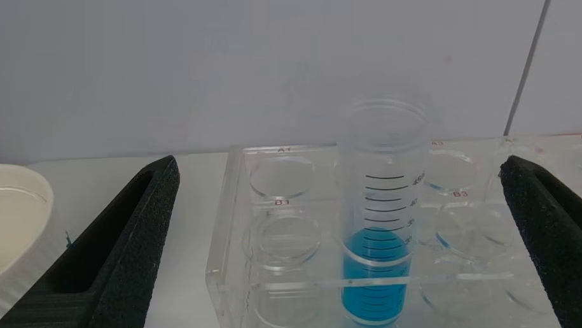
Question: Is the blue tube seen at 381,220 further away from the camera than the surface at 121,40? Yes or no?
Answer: No.

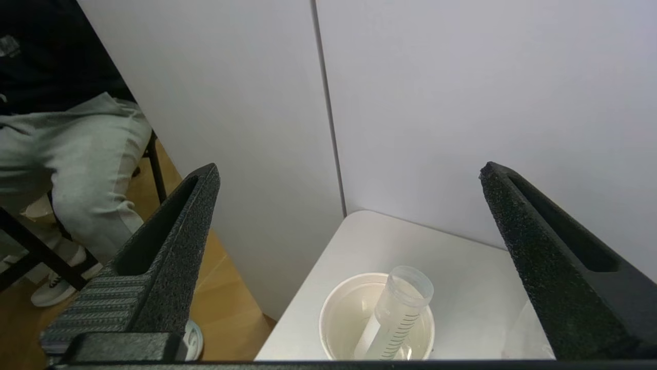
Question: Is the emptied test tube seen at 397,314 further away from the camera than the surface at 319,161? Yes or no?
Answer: No.

